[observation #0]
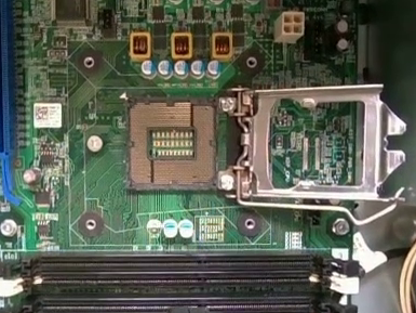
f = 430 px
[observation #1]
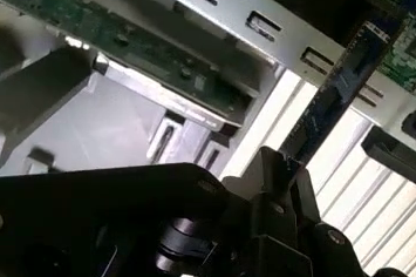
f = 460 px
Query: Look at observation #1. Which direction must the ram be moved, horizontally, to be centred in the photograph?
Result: Left.
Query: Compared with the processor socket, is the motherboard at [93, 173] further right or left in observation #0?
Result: Left.
